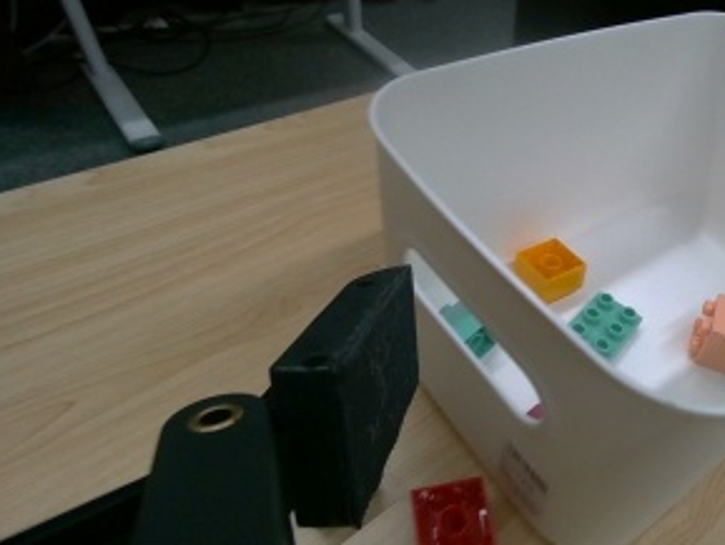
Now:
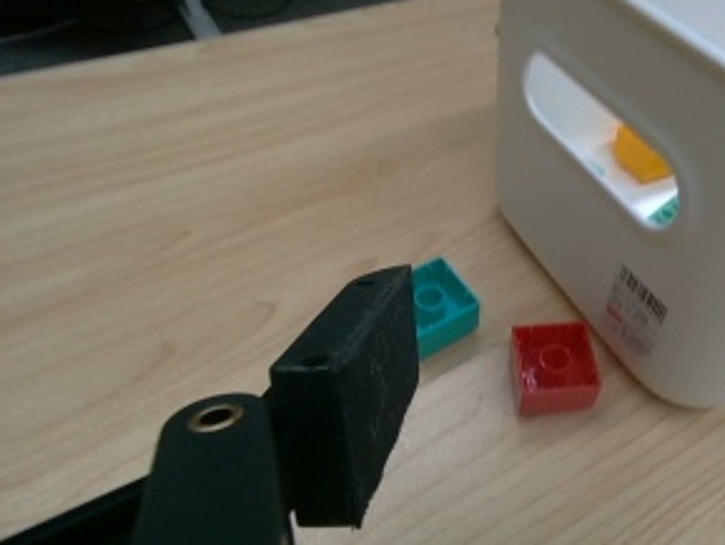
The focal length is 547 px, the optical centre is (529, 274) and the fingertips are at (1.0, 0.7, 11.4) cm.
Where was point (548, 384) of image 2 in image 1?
out of view
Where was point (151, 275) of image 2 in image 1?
[28, 460]
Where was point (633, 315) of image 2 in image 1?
[522, 480]
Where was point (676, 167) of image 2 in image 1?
[534, 381]
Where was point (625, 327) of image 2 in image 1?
[517, 487]
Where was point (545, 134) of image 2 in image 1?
[428, 314]
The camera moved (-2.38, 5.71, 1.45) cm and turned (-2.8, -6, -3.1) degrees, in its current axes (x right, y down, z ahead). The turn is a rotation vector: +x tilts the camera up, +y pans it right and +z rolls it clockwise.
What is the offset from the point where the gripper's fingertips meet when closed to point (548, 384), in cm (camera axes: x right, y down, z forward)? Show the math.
Match in image 1: out of view, so can't triangulate
Estimated depth ≈ 22.1 cm
Right of the camera = (x - centre x) · depth / focal length = (548 - 529) · 22.1 / 547 = 0.8 cm
Down from the camera = (y - centre y) · depth / focal length = (384 - 274) · 22.1 / 547 = 4.4 cm
From the fingertips = (right, down, depth) - fingertips = (0.8, 4.4, 22.1) - (1.0, 0.7, 11.4) = (-0.2, 3.7, 10.7) cm
Between the fingers? no
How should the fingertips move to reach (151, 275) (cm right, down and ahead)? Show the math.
Match in image 1: (28, 460)
Lens distortion: small
With the camera's turn undone = (28, 460) rotated by (2.8, 6, 3.1) degrees = (123, 393)
Parallax in y = 393 - 275 = 118 px
Pixels from centre = 393 - 274 = 119 px
Depth = (focal length · move down - pixels from centre · move ahead) / parallax = (547 · 5.71 - 119 · 1.45) / 118 = (3123.37 - 172.55) / 118 = 2950.82 / 118 = 25.0 cm
Right of the camera ≈ -17.5 cm
Down from the camera ≈ 0.0 cm
From the fingertips = (right, down, depth) - fingertips = (-17.5, 0.0, 25.0) - (1.0, 0.7, 11.4) = (-18.5, -0.7, 13.6) cm
Between the fingers? no
